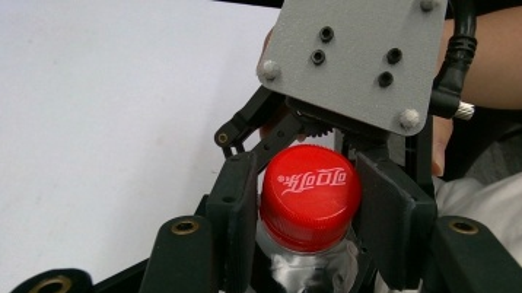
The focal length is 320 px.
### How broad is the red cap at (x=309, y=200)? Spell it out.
Three centimetres.

